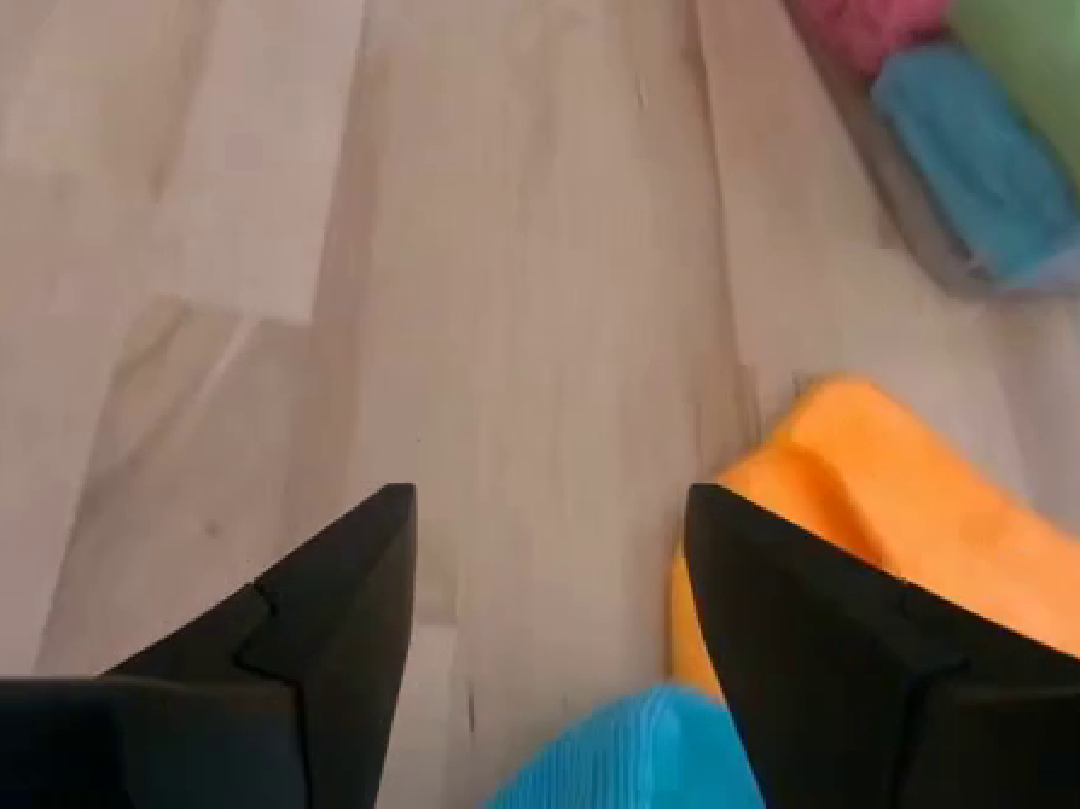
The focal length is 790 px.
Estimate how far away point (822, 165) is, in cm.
31.8
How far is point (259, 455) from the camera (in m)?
0.201
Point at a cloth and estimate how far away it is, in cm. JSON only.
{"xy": [1013, 213], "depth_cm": 29.0}
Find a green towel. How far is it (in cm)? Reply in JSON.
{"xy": [1052, 10], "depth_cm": 26.9}
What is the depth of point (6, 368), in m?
0.192
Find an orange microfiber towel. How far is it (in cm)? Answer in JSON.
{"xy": [851, 472], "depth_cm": 23.3}
